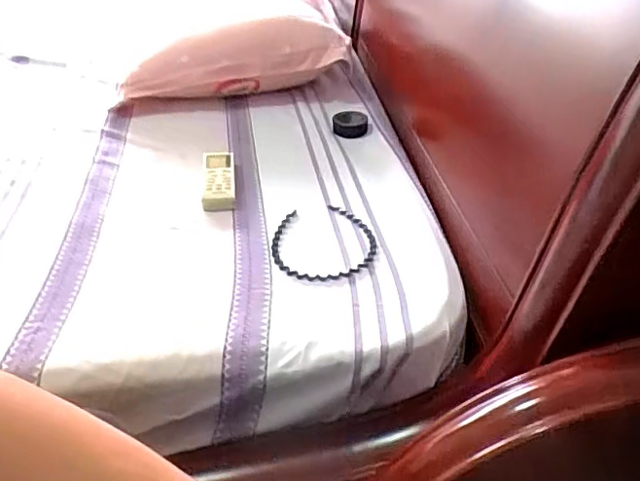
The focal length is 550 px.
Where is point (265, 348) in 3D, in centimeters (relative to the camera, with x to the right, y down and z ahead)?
(-5.2, 10.1, 51.8)

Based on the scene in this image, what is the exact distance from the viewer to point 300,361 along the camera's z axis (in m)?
0.520

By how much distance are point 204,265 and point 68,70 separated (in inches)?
27.26

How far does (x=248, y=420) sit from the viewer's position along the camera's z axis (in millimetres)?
532

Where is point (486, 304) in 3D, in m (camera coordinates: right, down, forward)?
(0.236, 0.090, 0.778)

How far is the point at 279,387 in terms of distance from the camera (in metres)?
0.518

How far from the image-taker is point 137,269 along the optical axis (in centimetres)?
72.6

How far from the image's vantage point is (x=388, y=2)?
4.353 feet

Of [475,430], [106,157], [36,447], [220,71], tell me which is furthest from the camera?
[220,71]

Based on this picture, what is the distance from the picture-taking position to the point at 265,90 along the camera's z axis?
3.419ft

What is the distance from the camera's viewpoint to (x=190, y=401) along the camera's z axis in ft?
1.693

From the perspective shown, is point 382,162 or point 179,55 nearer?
point 382,162

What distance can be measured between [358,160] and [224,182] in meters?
0.255

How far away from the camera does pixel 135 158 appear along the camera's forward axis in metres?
0.845

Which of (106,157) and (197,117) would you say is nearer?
(106,157)

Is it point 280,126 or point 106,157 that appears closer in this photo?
point 106,157

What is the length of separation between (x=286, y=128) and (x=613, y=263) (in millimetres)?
565

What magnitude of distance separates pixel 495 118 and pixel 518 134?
6.3 centimetres

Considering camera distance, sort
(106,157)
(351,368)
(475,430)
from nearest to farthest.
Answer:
(475,430) < (351,368) < (106,157)

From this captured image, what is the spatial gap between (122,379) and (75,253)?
0.637 ft

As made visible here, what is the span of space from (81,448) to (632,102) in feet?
1.333

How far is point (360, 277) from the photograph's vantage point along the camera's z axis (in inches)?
23.78

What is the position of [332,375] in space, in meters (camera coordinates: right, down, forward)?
(0.011, 0.127, 0.518)
